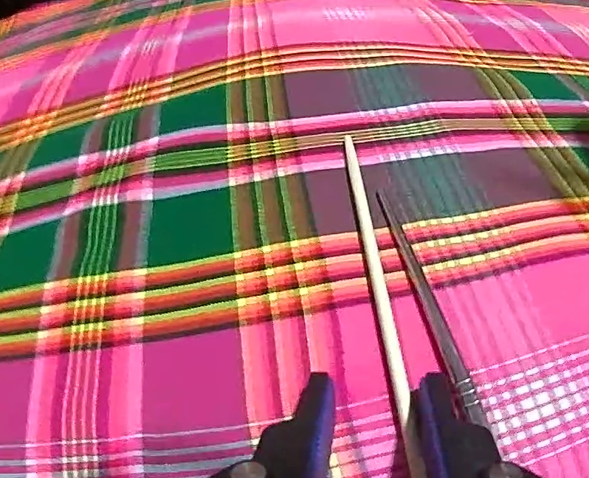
<question>Work out whether point x=220, y=442 or point x=565, y=261 is the more distant one.</question>
<answer>Point x=565, y=261.</answer>
<question>Give the 3D distance separating point x=418, y=179 and point x=510, y=290. [mm]</question>
<answer>61 mm.</answer>
<question>How far is point x=192, y=465 to point x=494, y=129? [mm]</question>
<answer>192 mm.</answer>
<question>what is the distance from camera to point x=494, y=129 minus the distance to point x=486, y=389
[mm]</question>
<answer>83 mm.</answer>
<question>how far away is point x=192, y=465 from the camera in this shot
[mm]</question>
<answer>113 mm.</answer>
<question>Let me know the depth of point x=418, y=179. [mm]</question>
<answer>180 mm.</answer>
<question>Determine whether point x=510, y=290 is positioned at a distance of less than 300 mm from the camera. Reply YES or NO.</question>
<answer>YES.</answer>
